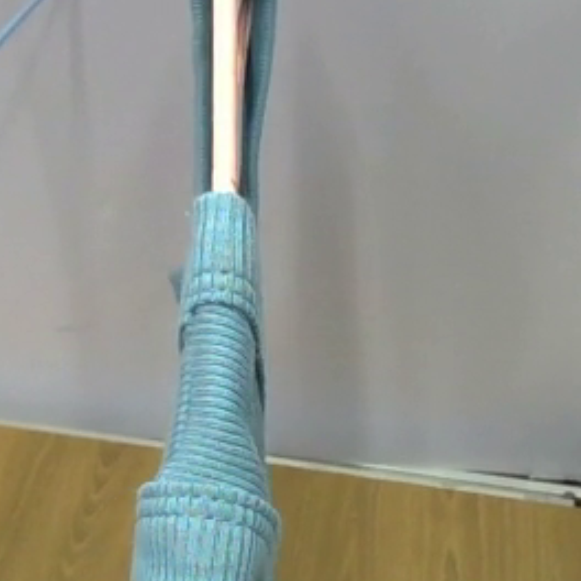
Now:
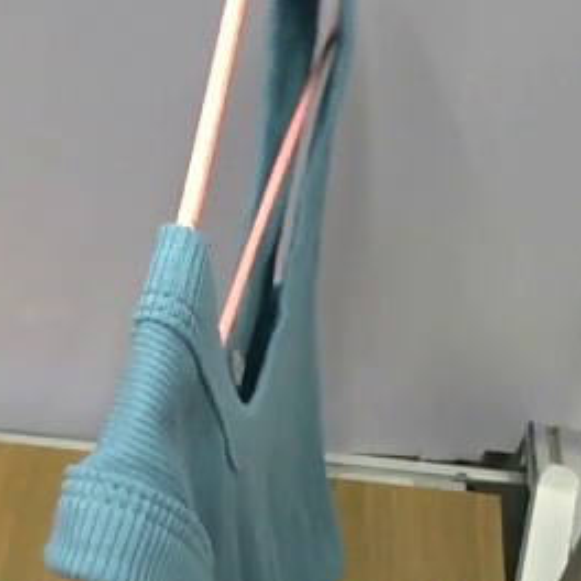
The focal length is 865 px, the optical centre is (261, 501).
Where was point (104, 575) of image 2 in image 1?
moved
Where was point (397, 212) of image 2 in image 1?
[524, 246]
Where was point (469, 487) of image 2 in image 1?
[578, 503]
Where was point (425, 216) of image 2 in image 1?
[550, 250]
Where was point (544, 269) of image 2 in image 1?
out of view
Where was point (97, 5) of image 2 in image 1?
[275, 66]
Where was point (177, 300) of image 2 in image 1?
moved
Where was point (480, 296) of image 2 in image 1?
out of view
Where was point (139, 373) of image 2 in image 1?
moved
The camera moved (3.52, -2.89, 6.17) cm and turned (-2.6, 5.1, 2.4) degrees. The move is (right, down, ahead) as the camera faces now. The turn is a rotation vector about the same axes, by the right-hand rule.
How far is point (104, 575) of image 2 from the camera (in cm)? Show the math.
Match in image 1: it moved, so can't triangulate
Depth ≈ 15.1 cm
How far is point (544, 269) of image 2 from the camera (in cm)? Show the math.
Match in image 1: out of view, so can't triangulate
Depth ≈ 54.8 cm
